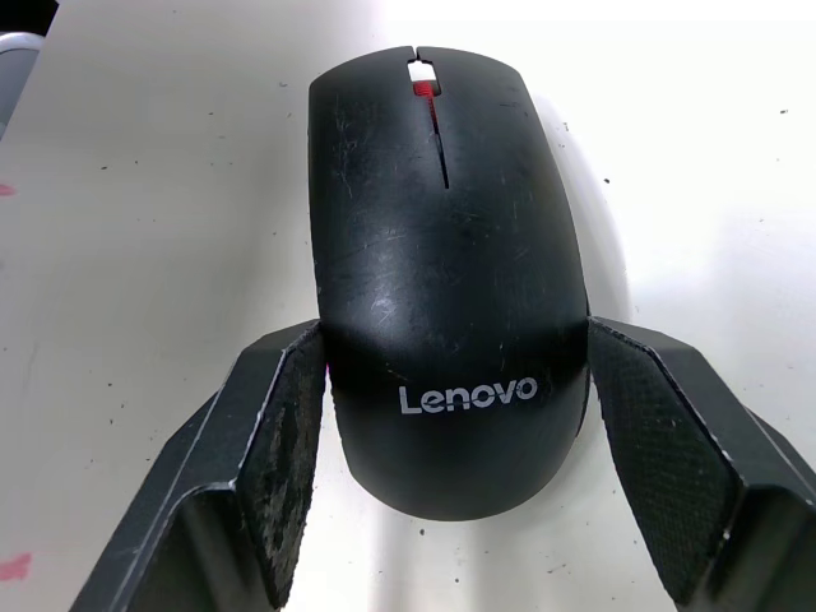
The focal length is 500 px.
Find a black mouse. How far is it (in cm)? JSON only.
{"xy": [451, 293], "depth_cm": 8.9}
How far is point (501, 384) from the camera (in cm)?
8.6
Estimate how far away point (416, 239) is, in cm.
9.3
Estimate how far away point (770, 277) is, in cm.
12.6
